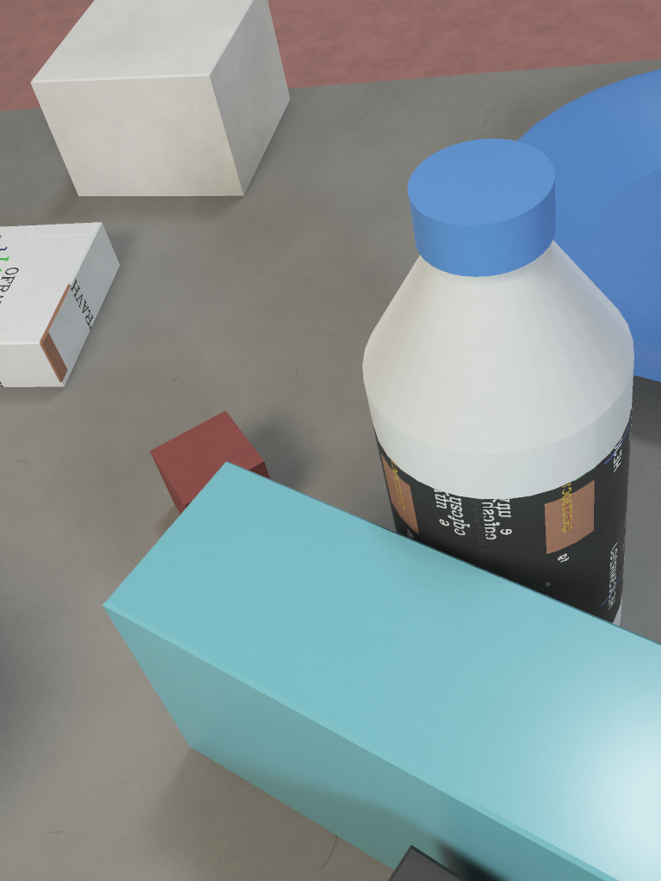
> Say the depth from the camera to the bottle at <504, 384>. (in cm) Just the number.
22
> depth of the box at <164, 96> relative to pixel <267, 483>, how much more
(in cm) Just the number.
20
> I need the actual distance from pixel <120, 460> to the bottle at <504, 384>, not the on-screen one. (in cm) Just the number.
22
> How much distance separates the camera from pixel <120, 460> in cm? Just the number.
41
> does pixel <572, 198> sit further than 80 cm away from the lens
No.
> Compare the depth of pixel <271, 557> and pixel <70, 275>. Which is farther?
pixel <70, 275>
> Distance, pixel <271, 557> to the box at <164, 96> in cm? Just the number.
29
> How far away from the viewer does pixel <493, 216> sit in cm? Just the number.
20
